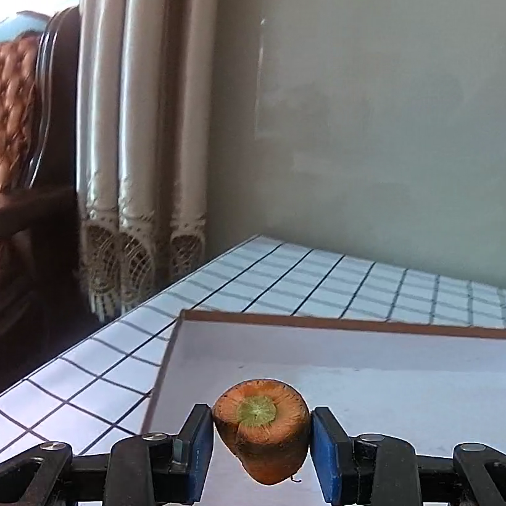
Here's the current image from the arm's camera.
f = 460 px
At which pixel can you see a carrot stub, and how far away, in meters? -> (x=261, y=429), 0.14 metres
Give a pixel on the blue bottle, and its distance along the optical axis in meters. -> No blue bottle in view, so I can't say.
